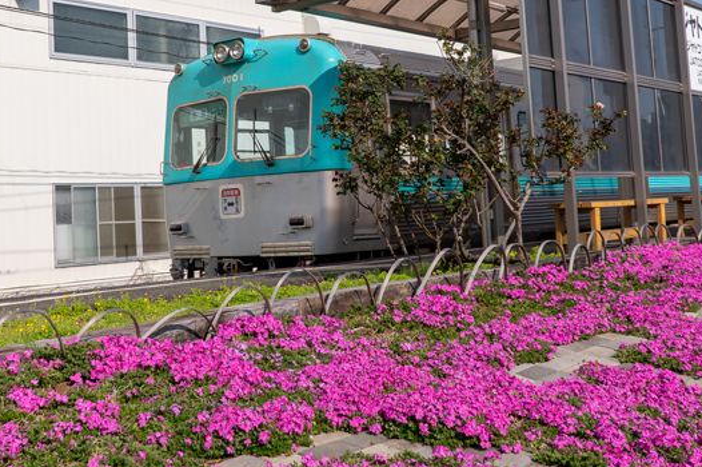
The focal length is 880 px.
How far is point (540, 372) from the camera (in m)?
5.555
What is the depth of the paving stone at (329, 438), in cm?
434.4
